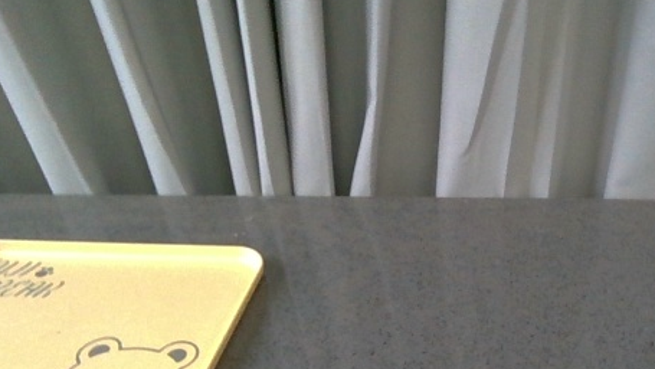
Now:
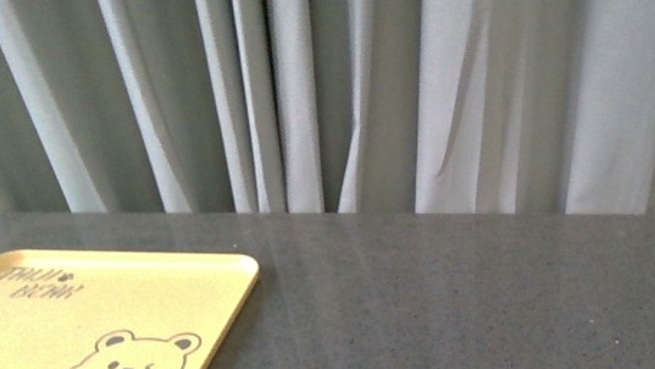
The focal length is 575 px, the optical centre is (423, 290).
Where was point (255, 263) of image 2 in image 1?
[259, 256]
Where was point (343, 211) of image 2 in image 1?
[356, 194]
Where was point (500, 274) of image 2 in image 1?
[537, 271]
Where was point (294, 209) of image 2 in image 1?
[301, 192]
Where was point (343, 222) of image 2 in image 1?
[356, 207]
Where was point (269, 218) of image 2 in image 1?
[274, 202]
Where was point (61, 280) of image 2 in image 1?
[39, 275]
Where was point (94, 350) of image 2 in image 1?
[74, 363]
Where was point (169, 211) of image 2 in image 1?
[161, 193]
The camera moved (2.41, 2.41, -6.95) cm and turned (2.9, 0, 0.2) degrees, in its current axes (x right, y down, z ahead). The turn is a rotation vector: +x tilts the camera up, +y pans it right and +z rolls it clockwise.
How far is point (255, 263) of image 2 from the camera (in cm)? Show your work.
Same point in image 1: (259, 256)
Lens distortion: small
Without the rotation = (259, 256) rotated by (-2.9, 0, -0.2) degrees = (259, 286)
Shift in y = 286 − 263 = 23 px
Pixels from centre = 286 − 290 = -4 px
Depth = (focal length × move down − pixels from centre × move ahead) ÷ shift = (575 × 2.41 − (-4) × (-6.95)) ÷ 23 = (1385.75 − 27.8) ÷ 23 = 1357.95 ÷ 23 = 59.0 cm
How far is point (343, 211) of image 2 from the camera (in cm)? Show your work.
Same point in image 1: (356, 194)
Lens distortion: small
Without the rotation = (356, 194) rotated by (-2.9, 0, -0.2) degrees = (356, 224)
Shift in x = 356 − 343 = 13 px
Pixels from centre = 356 − 423 = -67 px
Depth = (focal length × move right − pixels from centre × move ahead) ÷ shift = (575 × 2.41 − (-67) × (-6.95)) ÷ 13 = (1385.75 − 465.65) ÷ 13 = 920.1 ÷ 13 = 70.8 cm
